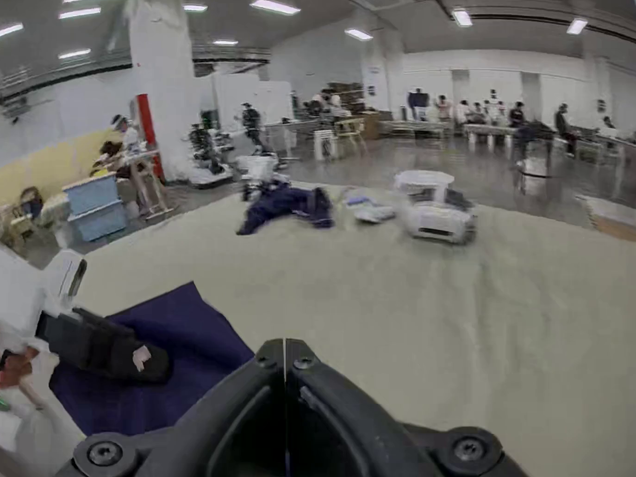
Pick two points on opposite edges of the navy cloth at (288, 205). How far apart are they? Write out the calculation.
Physical size ≈ 27.2 cm
Edge pixels: (247, 210), (330, 202)
Size in the image = √((330 − 247)² + (210 − 202)²) = 83 px
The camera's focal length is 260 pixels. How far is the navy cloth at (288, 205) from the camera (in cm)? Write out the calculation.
Depth = focal length × physical size ÷ size in the image = 260 × 27.2 ÷ 83 = 85.2 cm
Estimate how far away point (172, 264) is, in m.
0.658
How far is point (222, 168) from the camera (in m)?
3.635
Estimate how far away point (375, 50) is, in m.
6.363
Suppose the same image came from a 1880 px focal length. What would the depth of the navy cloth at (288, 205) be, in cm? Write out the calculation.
Depth = focal length × physical size ÷ size in the image = 1880 × 27.2 ÷ 83 = 616.1 cm
